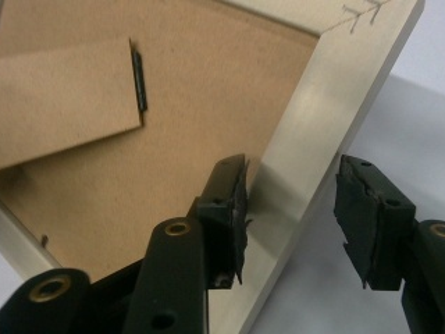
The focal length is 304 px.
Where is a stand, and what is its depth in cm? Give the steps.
Location: (45, 104)
Edge pixels: (44, 52), (60, 151)
Apparent size = sqrt((60 - 44)**2 + (151 - 52)**2) = 100 px
Real size ~ 4.5 cm
Depth = focal length * real size / apparent size = 304 * 4.5 / 100 = 13.7 cm
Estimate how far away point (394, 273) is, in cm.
7.4
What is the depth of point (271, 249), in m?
0.114
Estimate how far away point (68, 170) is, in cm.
16.4
